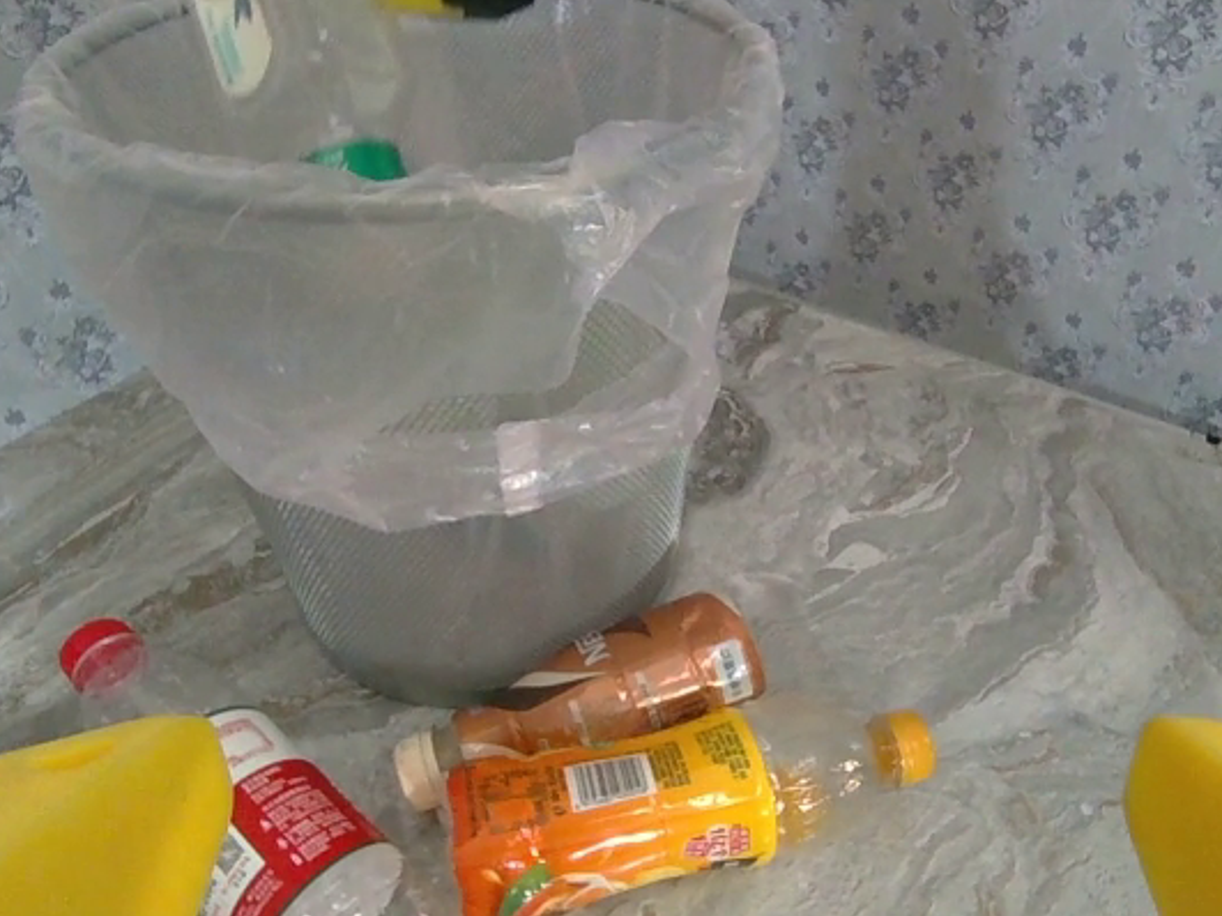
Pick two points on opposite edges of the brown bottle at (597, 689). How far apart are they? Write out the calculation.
Physical size: about 16.3 cm
Edge pixels: (394, 759), (751, 636)
Apparent size = sqrt((751 - 394)^2 + (759 - 636)^2) = 378 px
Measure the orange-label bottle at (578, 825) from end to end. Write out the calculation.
Physical size: about 12.3 cm
Edge pixels: (452, 852), (773, 786)
Apparent size = sqrt((773 - 452)^2 + (852 - 786)^2) = 328 px
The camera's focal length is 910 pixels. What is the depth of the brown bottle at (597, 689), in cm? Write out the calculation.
Depth = focal length * physical size / apparent size = 910 * 16.3 / 378 = 39.2 cm
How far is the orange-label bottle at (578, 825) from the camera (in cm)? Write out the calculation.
Depth = focal length * physical size / apparent size = 910 * 12.3 / 328 = 34.1 cm
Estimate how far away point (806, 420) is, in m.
0.615
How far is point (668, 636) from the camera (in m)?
0.400
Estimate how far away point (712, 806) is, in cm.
34.7
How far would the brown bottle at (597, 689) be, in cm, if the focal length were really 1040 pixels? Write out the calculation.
Depth = focal length * physical size / apparent size = 1040 * 16.3 / 378 = 44.8 cm
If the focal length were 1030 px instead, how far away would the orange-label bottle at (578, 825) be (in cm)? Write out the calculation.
Depth = focal length * physical size / apparent size = 1030 * 12.3 / 328 = 38.6 cm
